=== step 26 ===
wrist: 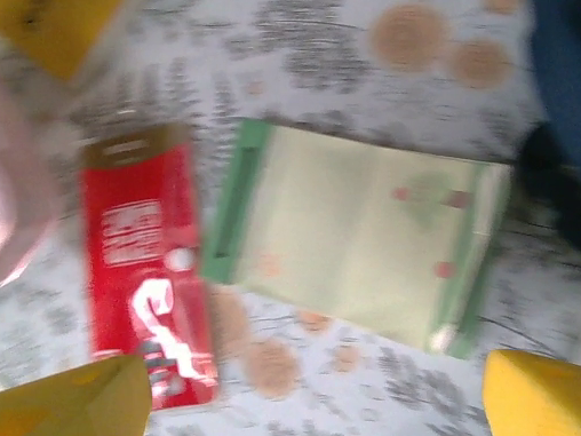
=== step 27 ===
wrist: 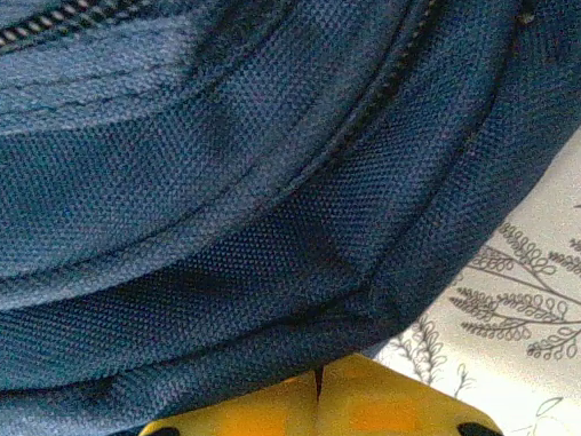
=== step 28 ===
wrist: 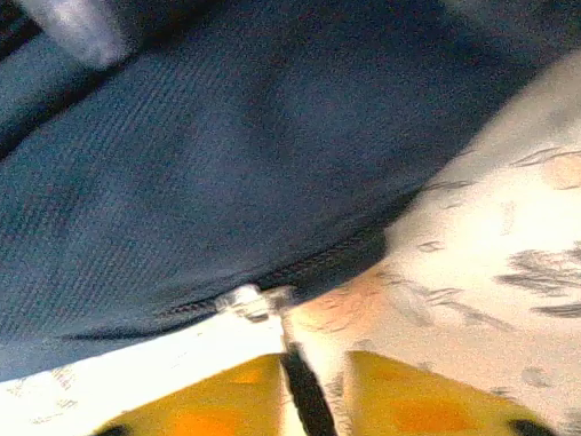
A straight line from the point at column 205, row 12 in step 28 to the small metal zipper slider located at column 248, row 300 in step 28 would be 64 millimeters long.
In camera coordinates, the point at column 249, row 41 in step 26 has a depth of 270 millimeters.
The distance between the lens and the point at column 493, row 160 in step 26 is 225 millimeters.
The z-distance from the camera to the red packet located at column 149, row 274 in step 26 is 262 millimeters.
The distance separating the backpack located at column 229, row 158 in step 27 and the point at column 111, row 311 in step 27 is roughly 33 millimeters.
